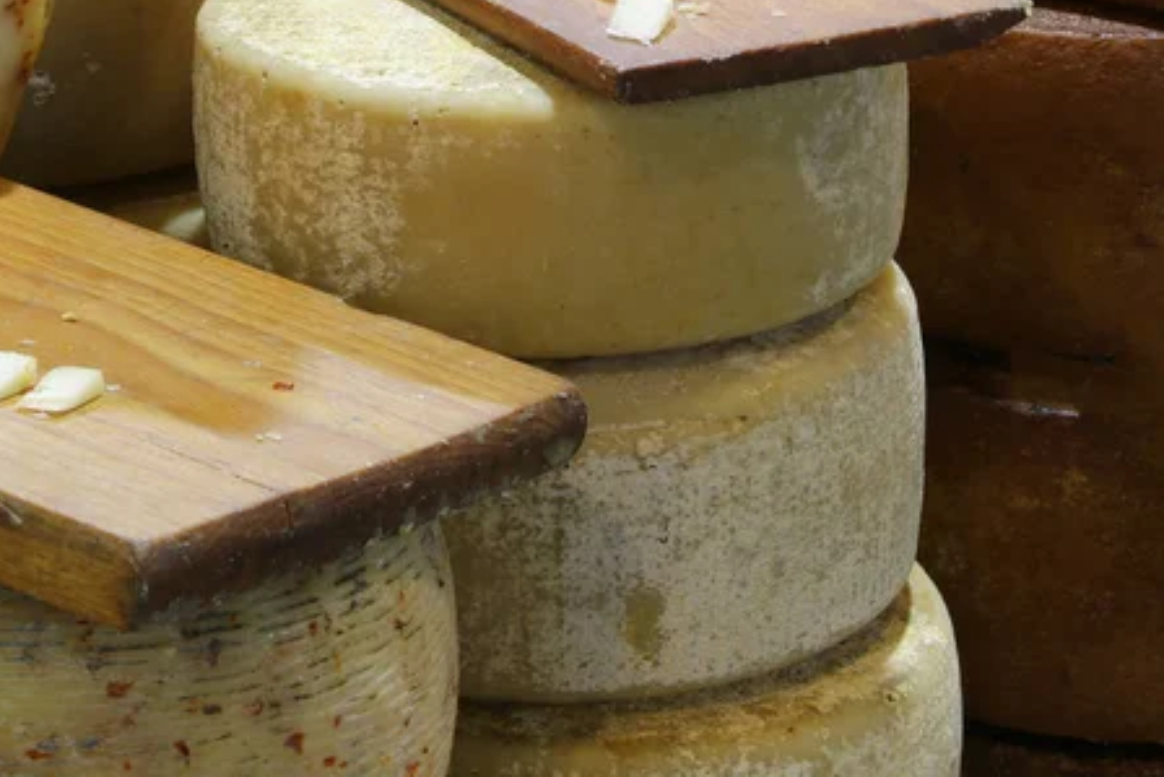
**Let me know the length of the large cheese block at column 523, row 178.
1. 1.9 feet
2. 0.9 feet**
2. 0.9 feet

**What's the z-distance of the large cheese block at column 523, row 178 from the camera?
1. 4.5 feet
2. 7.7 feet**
1. 4.5 feet

